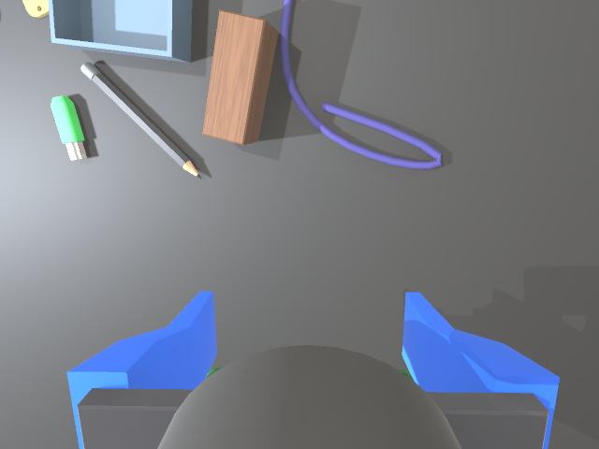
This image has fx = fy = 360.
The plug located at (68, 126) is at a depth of 308 millimetres.
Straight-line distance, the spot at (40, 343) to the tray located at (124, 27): 344 millimetres.
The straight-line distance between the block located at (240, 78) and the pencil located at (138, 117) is 106 millimetres.
